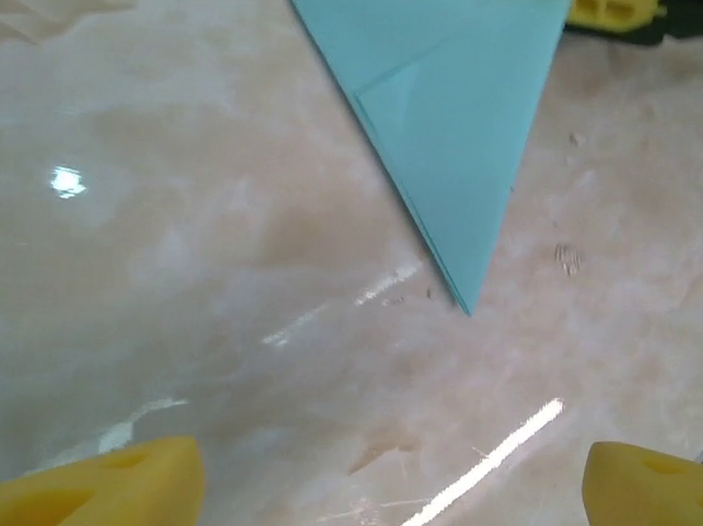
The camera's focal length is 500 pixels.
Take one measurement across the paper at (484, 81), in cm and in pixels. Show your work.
True size ≈ 8.0 cm
Endpoints: (371, 145), (558, 41)
Size in the image = √((558 − 371)² + (145 − 41)²) = 214 px
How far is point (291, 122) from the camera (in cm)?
18.8
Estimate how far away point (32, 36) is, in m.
0.17
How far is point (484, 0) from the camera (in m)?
0.20
